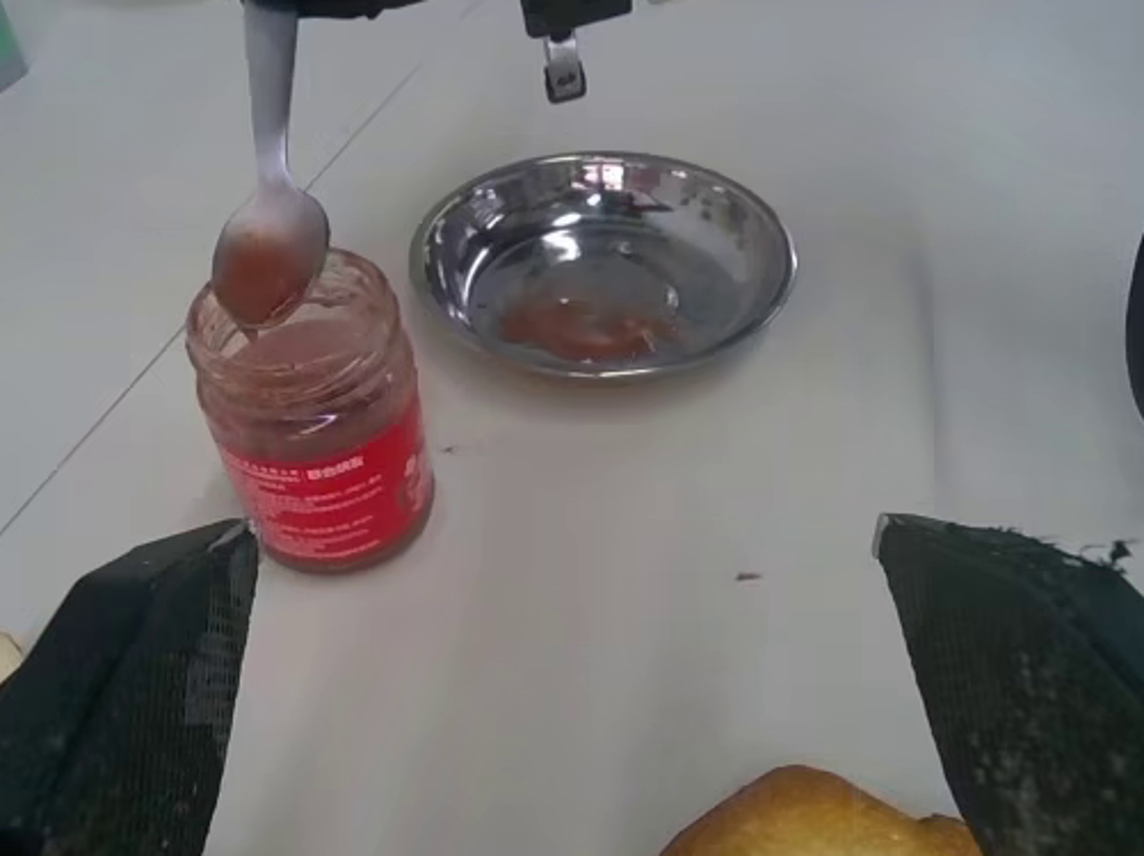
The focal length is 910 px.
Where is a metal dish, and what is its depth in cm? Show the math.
Location: (656, 254)
Opposite edges: (412, 265), (793, 265)
Size in pixels = 793 - 412 = 381 px
Physical size: about 13.4 cm
Depth = focal length * physical size / size in pixels = 910 * 13.4 / 381 = 32.0 cm
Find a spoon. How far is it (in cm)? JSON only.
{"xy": [270, 254], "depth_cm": 21.8}
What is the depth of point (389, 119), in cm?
45.0
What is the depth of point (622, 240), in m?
0.357
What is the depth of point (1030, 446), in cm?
27.5
